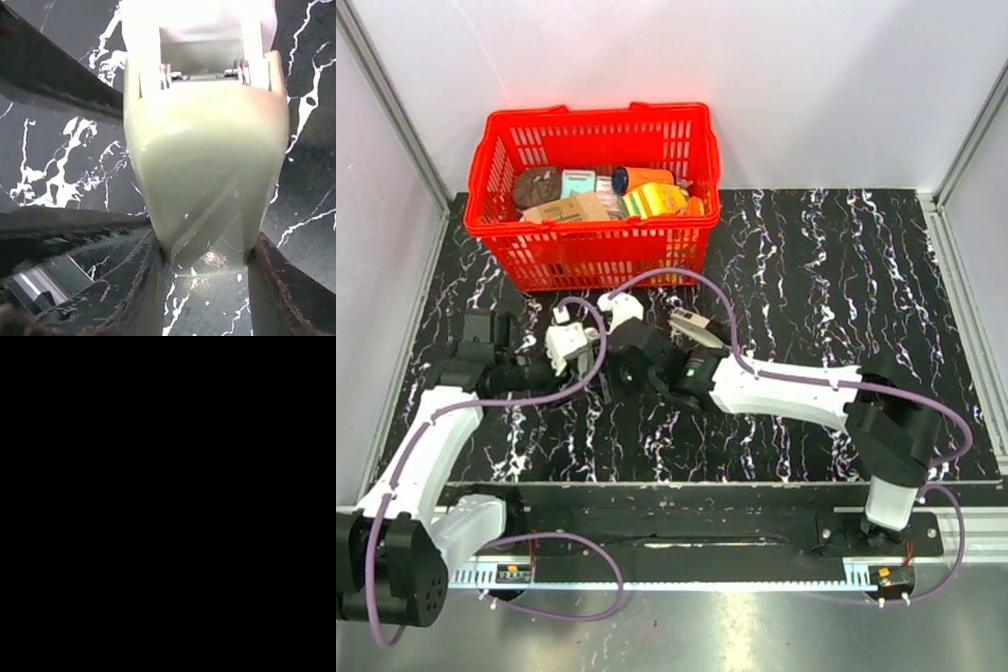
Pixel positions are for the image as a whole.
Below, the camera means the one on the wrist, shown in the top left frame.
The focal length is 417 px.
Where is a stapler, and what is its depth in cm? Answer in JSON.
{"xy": [203, 131], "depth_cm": 6.5}
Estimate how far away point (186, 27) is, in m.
0.074
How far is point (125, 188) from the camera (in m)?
0.308
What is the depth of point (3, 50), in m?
0.101
